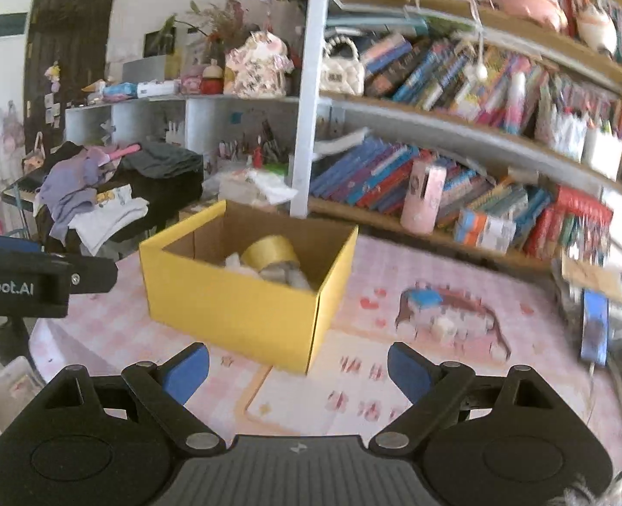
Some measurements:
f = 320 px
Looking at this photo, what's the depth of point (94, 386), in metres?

~0.06 m

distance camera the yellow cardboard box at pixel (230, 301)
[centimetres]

~35 cm

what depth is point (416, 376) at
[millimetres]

~99 mm

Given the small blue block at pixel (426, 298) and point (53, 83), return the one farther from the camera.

Point (53, 83)

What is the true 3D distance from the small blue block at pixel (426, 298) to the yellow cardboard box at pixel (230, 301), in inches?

~14 in

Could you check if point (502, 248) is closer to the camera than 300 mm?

No

